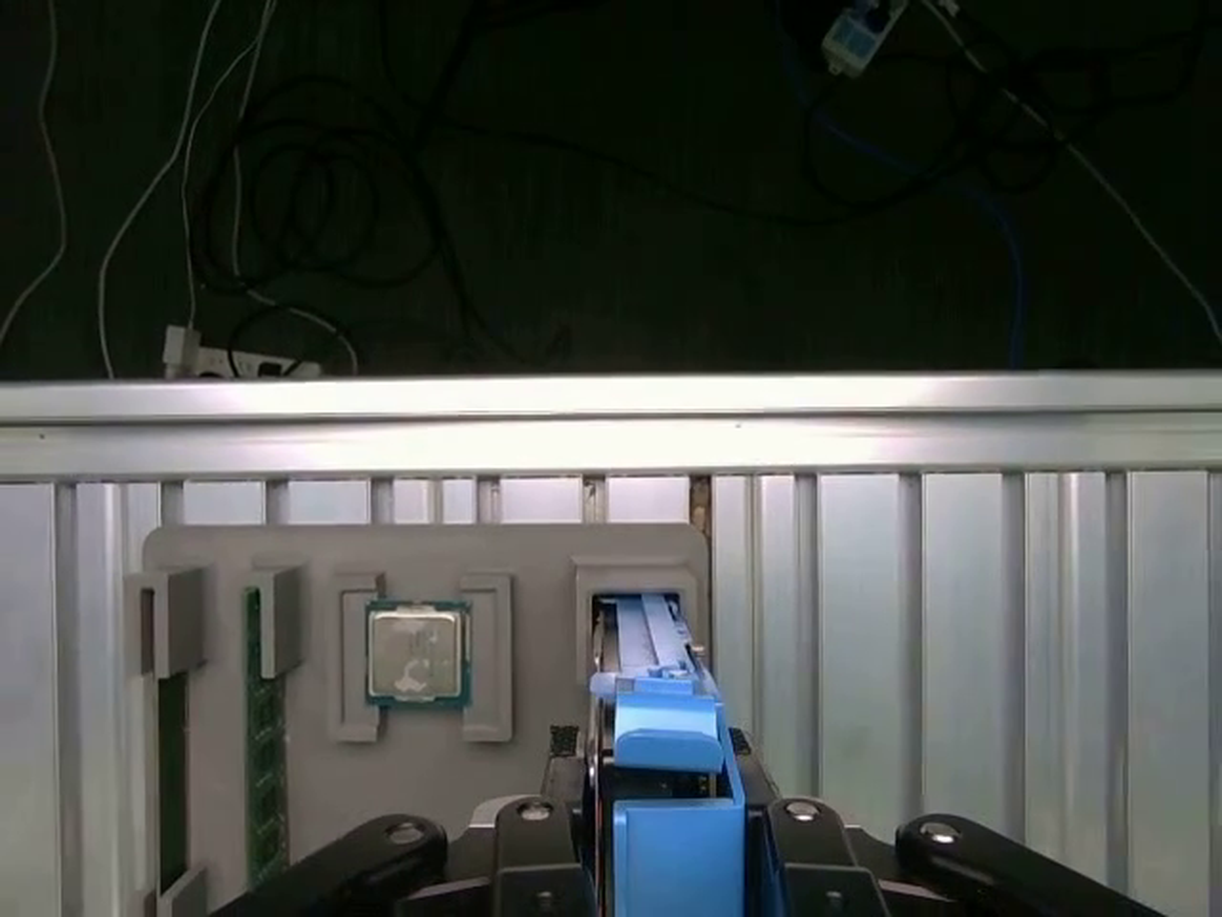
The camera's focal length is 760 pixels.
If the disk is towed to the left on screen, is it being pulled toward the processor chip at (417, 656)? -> Yes
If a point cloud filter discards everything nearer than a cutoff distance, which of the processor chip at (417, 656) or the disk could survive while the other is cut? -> The processor chip
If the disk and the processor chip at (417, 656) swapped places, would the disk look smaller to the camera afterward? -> Yes
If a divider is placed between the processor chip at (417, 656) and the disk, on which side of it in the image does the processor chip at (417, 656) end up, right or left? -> Left
